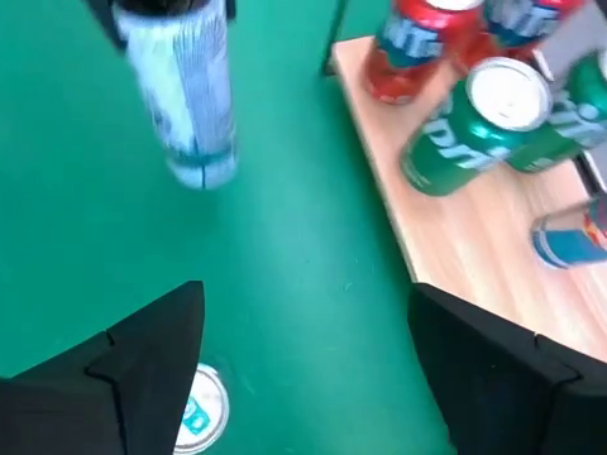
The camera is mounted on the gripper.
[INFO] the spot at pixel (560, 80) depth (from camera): 33 cm
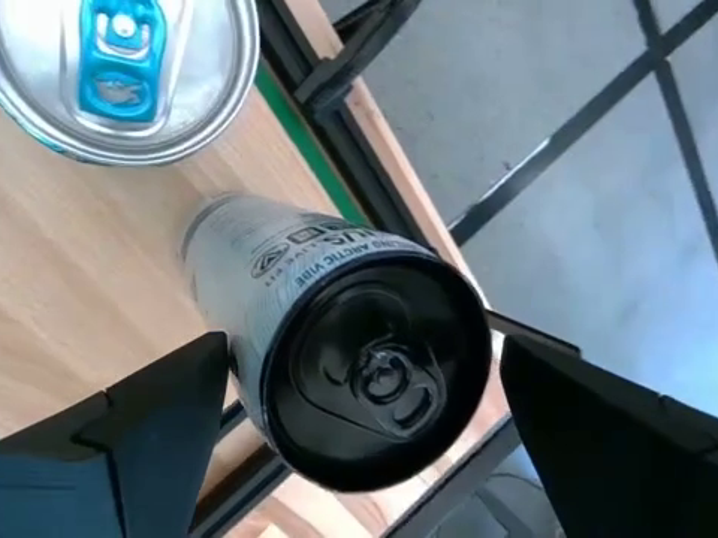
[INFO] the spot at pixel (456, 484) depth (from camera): 28 cm
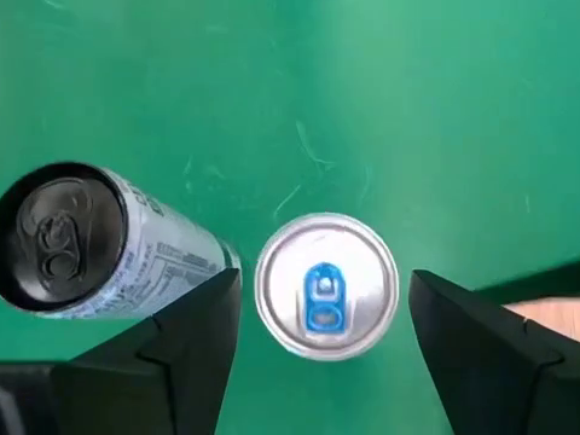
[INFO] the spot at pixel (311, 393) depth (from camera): 26 cm
